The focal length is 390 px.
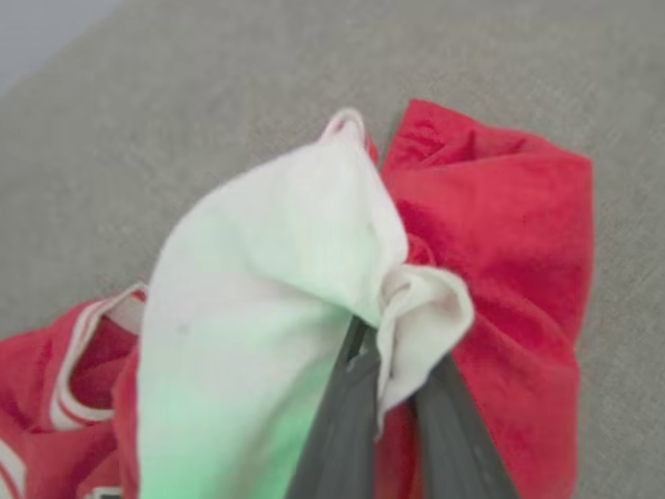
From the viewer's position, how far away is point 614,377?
157mm

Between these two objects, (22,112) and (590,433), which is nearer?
(590,433)

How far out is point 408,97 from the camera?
0.195 meters

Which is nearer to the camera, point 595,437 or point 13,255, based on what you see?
point 595,437

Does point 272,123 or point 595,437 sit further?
point 272,123

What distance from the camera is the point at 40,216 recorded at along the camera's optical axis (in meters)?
0.204

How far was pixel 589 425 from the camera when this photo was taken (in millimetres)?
154

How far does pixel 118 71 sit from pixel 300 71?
10.2 cm

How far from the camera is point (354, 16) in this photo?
216 mm

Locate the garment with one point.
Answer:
[507, 222]

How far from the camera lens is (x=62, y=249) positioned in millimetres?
196

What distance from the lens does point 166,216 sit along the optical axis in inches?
7.60

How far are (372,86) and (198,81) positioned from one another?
9.3 cm

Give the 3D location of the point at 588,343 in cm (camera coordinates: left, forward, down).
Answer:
(-11.6, 16.0, 4.3)

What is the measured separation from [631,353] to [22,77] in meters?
0.355

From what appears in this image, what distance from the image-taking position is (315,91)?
0.666ft

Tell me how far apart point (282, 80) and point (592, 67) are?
171mm

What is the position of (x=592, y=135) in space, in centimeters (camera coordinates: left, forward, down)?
(-13.5, 18.2, -6.0)
